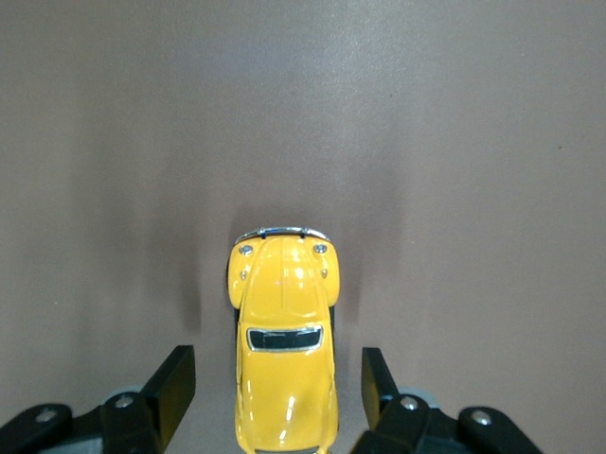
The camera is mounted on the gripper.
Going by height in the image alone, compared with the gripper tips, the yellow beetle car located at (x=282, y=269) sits higher.
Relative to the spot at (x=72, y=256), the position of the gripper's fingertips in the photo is lower.
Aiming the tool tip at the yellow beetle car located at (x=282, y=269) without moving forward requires 0 centimeters right and 5 centimeters up.
